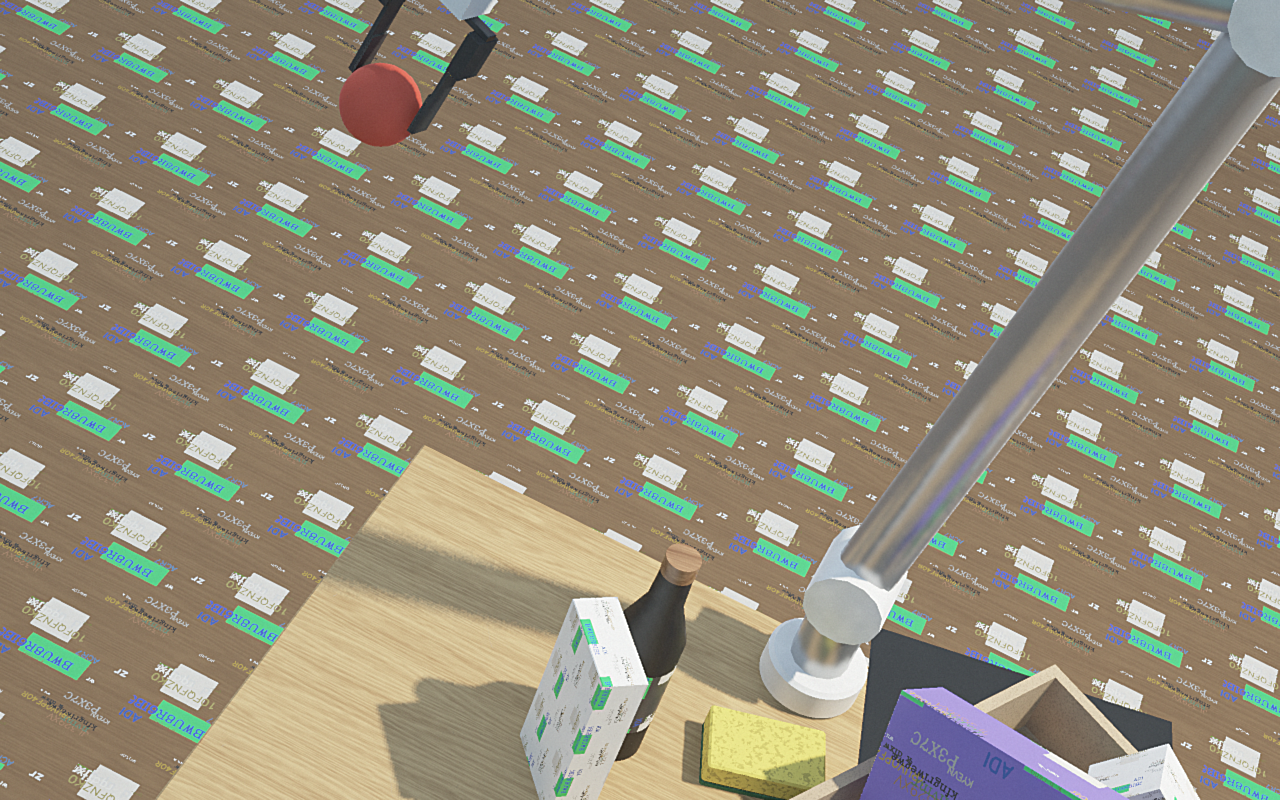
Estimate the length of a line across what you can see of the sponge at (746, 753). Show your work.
Real span ≈ 11.1 cm
Endpoints: (701, 743), (824, 772)
Apparent span = √((824 - 701)² + (772 - 743)²) = 126 px
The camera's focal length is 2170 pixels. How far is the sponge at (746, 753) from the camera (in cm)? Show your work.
Distance = focal length × real span / apparent span = 2170 × 11.1 / 126 = 191.2 cm
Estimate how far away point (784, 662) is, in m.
1.952
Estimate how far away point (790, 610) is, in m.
3.334
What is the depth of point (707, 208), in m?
4.025
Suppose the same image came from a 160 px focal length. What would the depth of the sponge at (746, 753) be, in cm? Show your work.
Distance = focal length × real span / apparent span = 160 × 11.1 / 126 = 14.1 cm
